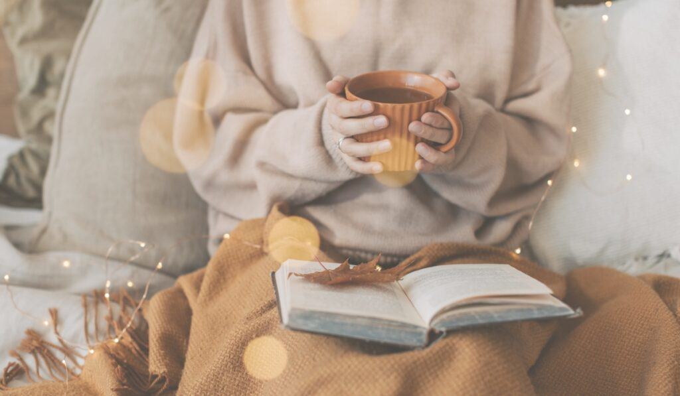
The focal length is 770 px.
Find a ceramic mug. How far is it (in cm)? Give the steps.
Location: (402, 112)
Edge pixels: (374, 71), (443, 151)
Span in pixels = sqrt((443 - 374)^2 + (151 - 71)^2) = 106 px
Physical span ≈ 10.7 cm
Depth = focal length * physical span / span in pixels = 770 * 10.7 / 106 = 77.7 cm
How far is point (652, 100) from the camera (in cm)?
95.2
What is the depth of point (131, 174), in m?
1.045
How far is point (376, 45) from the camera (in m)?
0.981
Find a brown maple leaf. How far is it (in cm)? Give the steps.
Location: (356, 273)
Edge pixels: (288, 276), (411, 263)
Span in pixels = sqrt((411 - 288)^2 + (276 - 263)^2) = 124 px
Physical span ≈ 12.1 cm
Depth = focal length * physical span / span in pixels = 770 * 12.1 / 124 = 75.1 cm
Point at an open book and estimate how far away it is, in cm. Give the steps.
Location: (412, 303)
Edge pixels: (279, 305), (571, 309)
Span in pixels = sqrt((571 - 279)^2 + (309 - 305)^2) = 292 px
Physical span ≈ 26.5 cm
Depth = focal length * physical span / span in pixels = 770 * 26.5 / 292 = 69.9 cm
